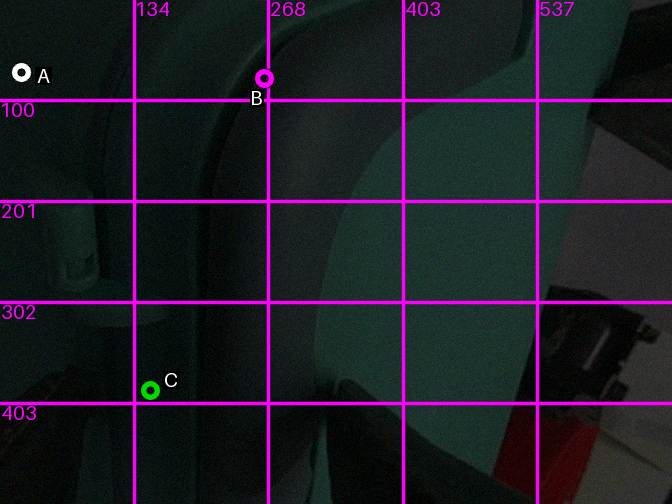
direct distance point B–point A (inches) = 1.7
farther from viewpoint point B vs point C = point C
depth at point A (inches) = 5.2
